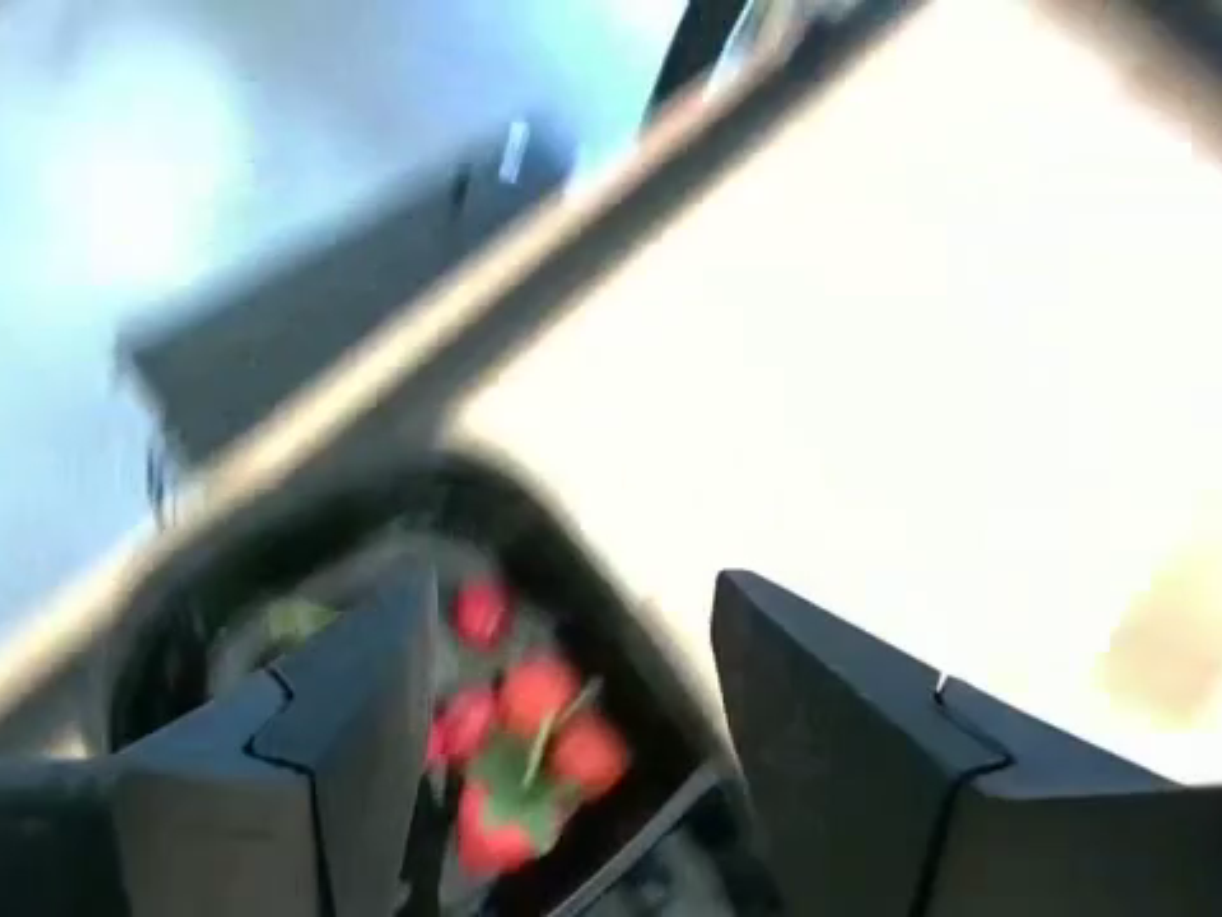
| the small red fruit located at (586, 750) grip opening (cm) | 2.1 |
| the small red fruit located at (586, 750) depth value (cm) | 23.2 |
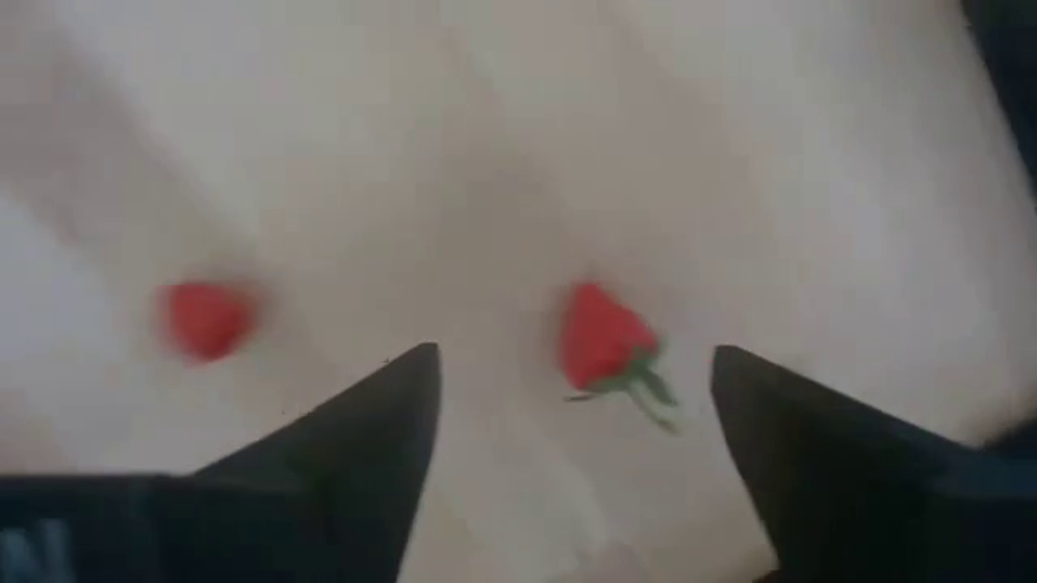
| the red strawberry located at (211, 310) grip opening (cm) | 2.6 |
| the red strawberry located at (211, 310) depth value (cm) | 15.9 |
